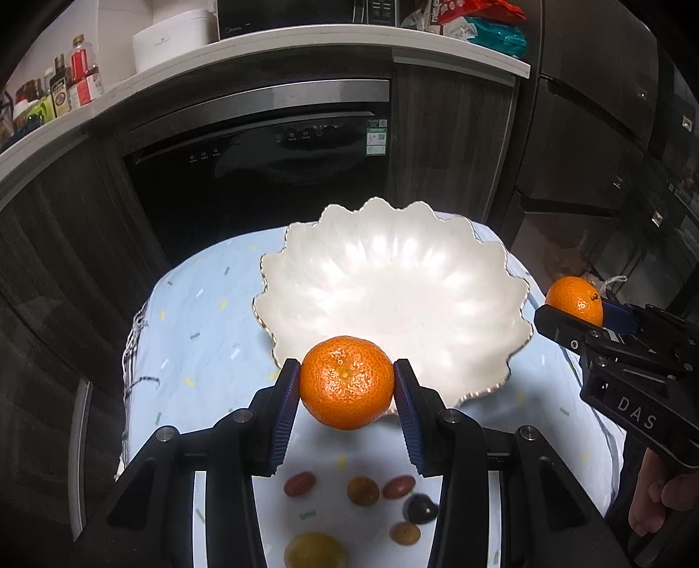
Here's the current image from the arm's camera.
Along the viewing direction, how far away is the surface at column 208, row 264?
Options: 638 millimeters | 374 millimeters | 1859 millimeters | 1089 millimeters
374 millimeters
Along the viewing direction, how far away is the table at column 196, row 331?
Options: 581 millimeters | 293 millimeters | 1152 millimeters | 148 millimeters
293 millimeters
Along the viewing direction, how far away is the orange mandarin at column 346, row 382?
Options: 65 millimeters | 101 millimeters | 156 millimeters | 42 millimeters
101 millimeters
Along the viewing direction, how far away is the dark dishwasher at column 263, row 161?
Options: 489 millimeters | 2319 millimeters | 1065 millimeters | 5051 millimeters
489 millimeters
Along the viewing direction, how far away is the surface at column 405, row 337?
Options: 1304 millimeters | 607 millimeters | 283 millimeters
283 millimeters
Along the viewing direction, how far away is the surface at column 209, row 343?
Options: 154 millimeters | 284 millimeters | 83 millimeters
284 millimeters
